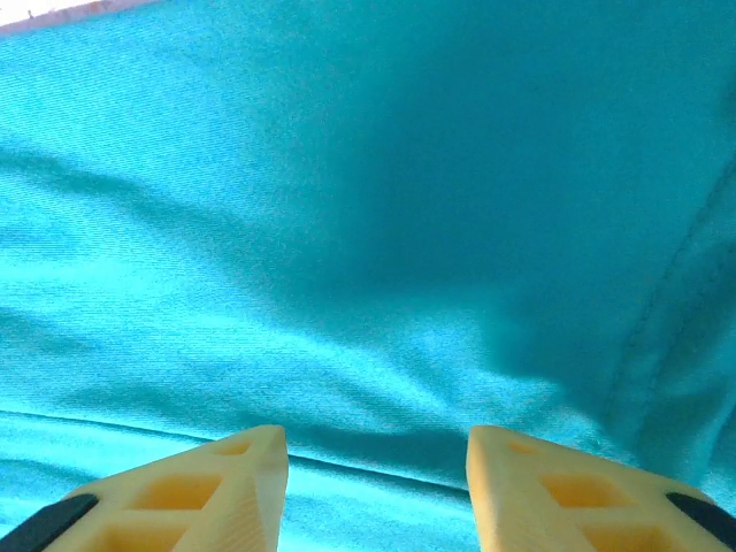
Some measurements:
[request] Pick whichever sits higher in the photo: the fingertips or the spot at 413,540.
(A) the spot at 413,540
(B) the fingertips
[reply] (B)
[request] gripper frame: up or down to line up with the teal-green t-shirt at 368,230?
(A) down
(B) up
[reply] (B)
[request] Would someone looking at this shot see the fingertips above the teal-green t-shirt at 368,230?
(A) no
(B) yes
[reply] (A)
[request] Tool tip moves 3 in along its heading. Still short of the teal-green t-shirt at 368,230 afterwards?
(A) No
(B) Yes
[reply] (A)
